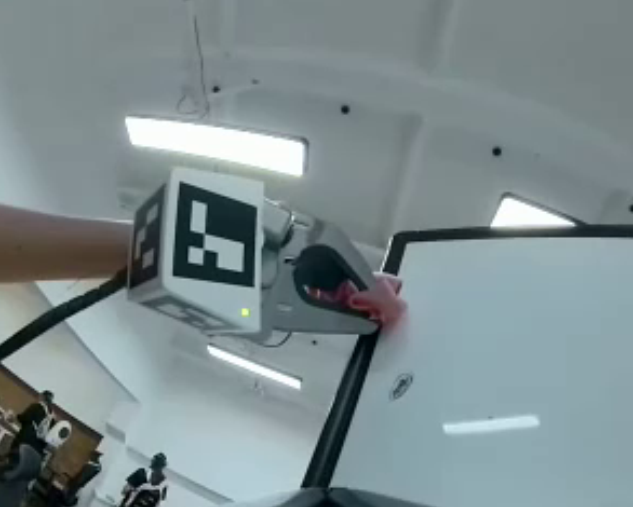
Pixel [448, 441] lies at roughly 19cm from the camera.
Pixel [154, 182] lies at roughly 333cm from the camera.
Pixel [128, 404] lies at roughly 437cm from the camera.
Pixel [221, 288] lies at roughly 17cm from the camera.
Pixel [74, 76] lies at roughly 269cm from the camera.
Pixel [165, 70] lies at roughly 255cm from the camera.
